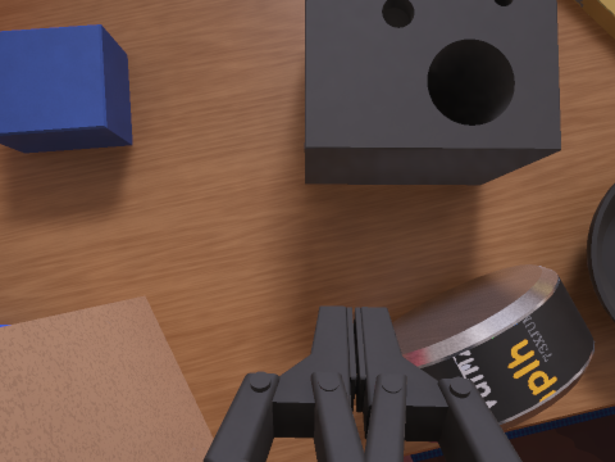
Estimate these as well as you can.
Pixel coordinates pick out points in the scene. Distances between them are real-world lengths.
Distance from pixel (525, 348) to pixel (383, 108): 4 inches
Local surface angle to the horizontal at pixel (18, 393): 90°
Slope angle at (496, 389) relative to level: 11°
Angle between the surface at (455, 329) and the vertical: 1°
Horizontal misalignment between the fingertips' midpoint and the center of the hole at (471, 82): 4 inches
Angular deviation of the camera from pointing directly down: 4°
